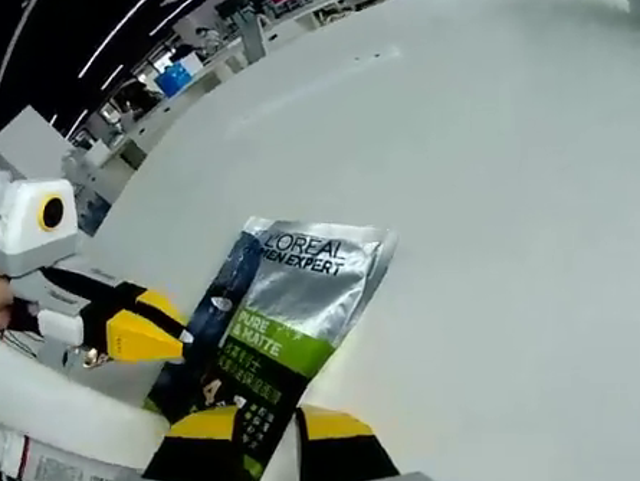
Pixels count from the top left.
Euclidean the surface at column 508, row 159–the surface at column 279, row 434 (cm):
19
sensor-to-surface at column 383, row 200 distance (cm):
18
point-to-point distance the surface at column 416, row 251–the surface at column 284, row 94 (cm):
37
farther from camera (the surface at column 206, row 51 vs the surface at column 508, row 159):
surface at column 206, row 51
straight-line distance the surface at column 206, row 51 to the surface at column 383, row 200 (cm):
533
